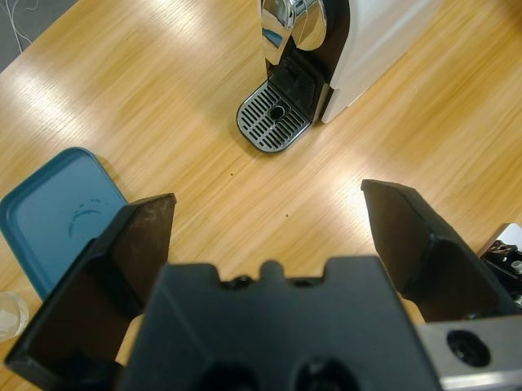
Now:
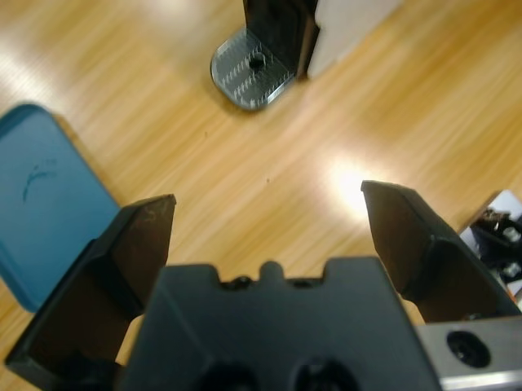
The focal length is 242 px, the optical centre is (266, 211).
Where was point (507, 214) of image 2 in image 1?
[514, 248]
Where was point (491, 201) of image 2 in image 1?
[499, 234]
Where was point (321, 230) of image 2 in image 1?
hidden
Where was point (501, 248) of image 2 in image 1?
[509, 279]
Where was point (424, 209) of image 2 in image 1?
on the gripper
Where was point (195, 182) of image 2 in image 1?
[221, 216]
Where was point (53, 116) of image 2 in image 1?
[98, 159]
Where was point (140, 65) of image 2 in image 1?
[175, 115]
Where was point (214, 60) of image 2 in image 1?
[239, 111]
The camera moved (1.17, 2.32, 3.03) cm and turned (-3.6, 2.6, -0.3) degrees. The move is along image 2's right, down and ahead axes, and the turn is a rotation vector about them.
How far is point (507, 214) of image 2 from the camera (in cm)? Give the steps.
In image 1: (514, 248)
Lens distortion: too large to triangulate
Depth ≈ 27.5 cm
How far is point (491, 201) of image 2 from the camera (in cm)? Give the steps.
In image 1: (499, 234)
Lens distortion: small
Corrected for the turn = (499, 234) rotated by (3.6, -2.6, 0.3) degrees = (478, 219)
Disparity in y = 219 − 201 = 18 px
Pixels from centre = 219 − 211 = 8 px
Depth = (focal length × move down − pixels from centre × move ahead) ÷ disparity = (242 × 2.32 − 8 × 3.03) ÷ 18 = (561.44 − 24.24) ÷ 18 = 537.2 ÷ 18 = 29.8 cm
